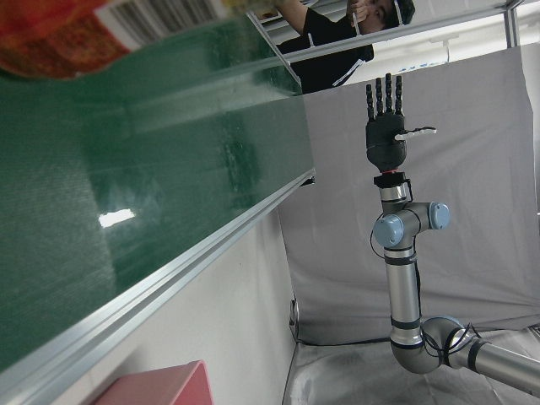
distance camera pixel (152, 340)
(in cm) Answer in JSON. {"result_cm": 55.1}
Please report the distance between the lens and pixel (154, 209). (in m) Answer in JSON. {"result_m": 0.209}
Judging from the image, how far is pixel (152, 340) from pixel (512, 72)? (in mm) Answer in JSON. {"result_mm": 1392}
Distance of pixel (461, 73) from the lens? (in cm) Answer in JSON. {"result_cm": 133.4}
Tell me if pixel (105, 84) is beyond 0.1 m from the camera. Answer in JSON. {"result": true}
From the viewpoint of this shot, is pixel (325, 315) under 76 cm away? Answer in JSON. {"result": false}
